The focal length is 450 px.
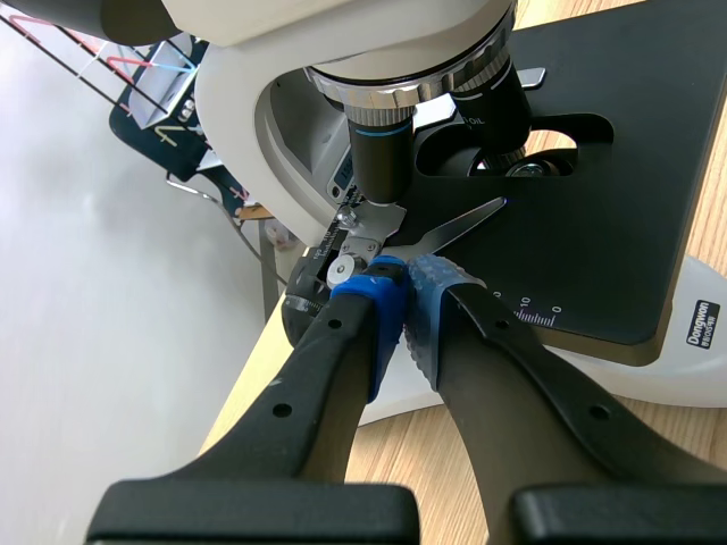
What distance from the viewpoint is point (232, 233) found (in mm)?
1479

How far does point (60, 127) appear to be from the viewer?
1101 mm

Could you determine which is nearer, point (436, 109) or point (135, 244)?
point (436, 109)

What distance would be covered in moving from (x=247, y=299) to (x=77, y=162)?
1.936 ft

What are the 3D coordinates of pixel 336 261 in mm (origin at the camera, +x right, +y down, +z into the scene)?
(-12, -8, 180)

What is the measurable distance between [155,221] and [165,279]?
6.74 inches

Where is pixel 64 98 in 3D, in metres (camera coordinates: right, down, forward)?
(-0.776, -0.468, 1.132)

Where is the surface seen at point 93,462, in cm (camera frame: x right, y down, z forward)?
(-56.5, 37.8, 91.4)

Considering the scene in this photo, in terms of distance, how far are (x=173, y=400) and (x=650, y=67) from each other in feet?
3.820

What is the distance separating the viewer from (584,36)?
17.3 centimetres

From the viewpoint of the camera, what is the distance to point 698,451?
0.237 meters

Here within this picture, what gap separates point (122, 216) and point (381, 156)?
47.54 inches

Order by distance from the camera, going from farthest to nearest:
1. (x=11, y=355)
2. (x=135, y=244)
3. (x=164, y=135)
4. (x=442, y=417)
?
(x=135, y=244)
(x=164, y=135)
(x=11, y=355)
(x=442, y=417)

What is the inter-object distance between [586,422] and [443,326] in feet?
0.158

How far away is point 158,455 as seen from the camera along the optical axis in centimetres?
101.6

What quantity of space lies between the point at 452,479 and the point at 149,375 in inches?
38.08

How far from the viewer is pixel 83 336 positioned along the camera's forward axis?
0.977 meters

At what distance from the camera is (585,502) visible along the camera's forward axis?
48 millimetres

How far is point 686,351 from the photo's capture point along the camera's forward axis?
21.4 centimetres

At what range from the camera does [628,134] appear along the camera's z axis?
143 millimetres

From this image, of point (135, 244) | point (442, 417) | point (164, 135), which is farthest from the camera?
point (135, 244)

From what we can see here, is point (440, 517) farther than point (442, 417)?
No
